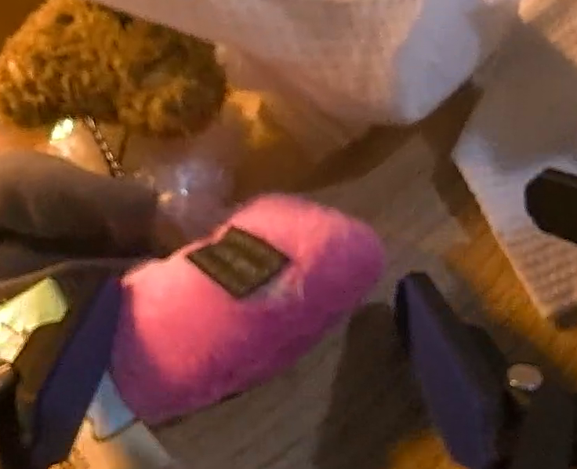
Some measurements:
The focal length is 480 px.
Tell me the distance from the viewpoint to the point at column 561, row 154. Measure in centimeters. About 15.0 centimeters
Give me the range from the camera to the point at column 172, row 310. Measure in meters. About 0.100 meters
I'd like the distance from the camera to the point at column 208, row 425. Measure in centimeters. About 12.0 centimeters
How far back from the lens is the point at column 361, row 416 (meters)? About 0.118 meters
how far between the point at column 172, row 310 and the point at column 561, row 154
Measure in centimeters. About 13.9 centimeters
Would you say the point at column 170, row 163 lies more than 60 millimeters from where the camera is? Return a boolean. True
